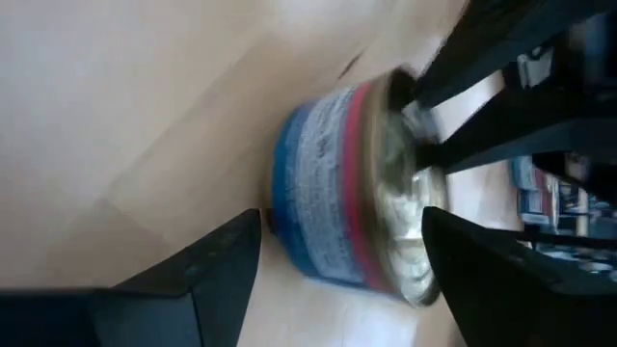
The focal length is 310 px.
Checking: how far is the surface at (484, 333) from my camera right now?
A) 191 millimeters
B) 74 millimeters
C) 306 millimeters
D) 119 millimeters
B) 74 millimeters
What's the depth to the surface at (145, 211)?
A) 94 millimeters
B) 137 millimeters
A) 94 millimeters
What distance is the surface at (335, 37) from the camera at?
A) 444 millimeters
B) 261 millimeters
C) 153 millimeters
C) 153 millimeters
